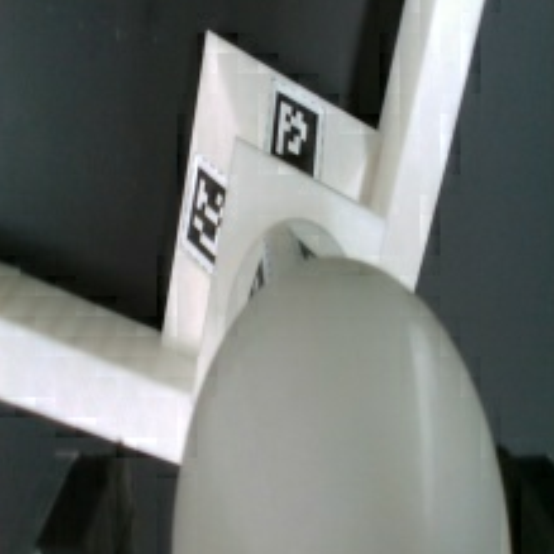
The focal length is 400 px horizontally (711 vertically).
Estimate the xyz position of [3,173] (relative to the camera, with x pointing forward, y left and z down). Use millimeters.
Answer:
(178, 121, -26)

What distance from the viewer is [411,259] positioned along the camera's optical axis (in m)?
0.179

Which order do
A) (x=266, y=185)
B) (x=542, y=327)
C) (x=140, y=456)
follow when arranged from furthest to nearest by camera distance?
(x=542, y=327) > (x=140, y=456) > (x=266, y=185)

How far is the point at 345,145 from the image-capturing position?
0.182 meters

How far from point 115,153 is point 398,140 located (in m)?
0.127

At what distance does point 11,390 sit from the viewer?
0.165m

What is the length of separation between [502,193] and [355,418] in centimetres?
18.7

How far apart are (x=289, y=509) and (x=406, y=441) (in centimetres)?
2.0

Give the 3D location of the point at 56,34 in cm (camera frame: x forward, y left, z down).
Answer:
(17.2, 9.4, -5.8)

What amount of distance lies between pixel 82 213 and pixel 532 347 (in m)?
0.248

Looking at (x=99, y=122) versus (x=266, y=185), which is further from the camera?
(x=99, y=122)

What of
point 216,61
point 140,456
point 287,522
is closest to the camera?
point 287,522

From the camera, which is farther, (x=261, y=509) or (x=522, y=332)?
(x=522, y=332)

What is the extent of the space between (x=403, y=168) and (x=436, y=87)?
23 mm

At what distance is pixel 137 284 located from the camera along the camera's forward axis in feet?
0.641

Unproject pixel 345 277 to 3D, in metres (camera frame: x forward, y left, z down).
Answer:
(0.079, -0.014, 0.000)

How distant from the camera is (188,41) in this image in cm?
17.9

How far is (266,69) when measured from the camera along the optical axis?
175 mm

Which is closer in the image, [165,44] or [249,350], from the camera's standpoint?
[249,350]

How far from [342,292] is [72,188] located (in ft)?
0.499

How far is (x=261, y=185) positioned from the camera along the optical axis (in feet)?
0.427

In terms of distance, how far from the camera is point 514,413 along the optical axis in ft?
0.792

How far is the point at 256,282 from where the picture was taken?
0.367 ft
